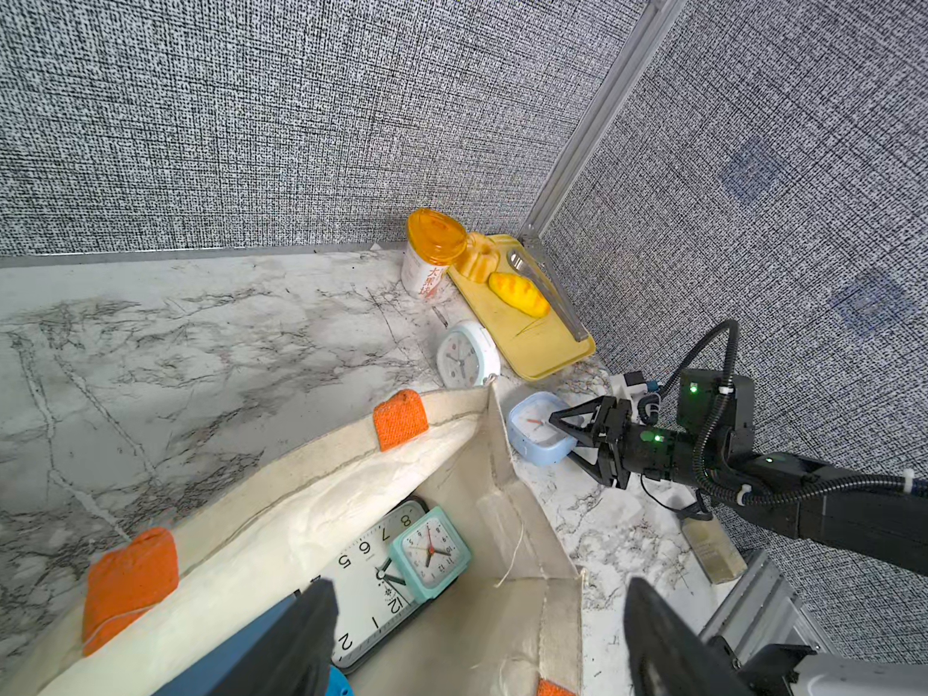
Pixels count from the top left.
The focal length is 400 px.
> After turning the picture upside down, would the alarm clock at (466, 357) end up nearer the bottom edge than the small teal clock at (429, 550)?
yes
> If pixels are streamed from the bottom row upward, does the small teal clock at (429, 550) arrive before the alarm clock at (466, 357)?
yes
